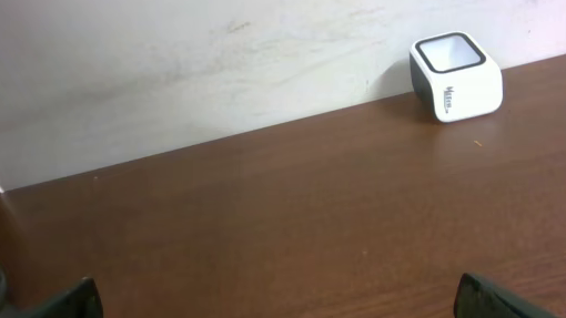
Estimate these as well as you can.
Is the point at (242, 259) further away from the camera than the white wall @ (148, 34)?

no

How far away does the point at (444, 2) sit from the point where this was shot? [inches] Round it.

22 in

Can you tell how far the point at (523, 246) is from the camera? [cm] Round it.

29 cm

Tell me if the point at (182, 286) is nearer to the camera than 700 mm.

yes

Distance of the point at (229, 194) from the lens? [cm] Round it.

48 cm

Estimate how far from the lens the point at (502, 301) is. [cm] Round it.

8 cm

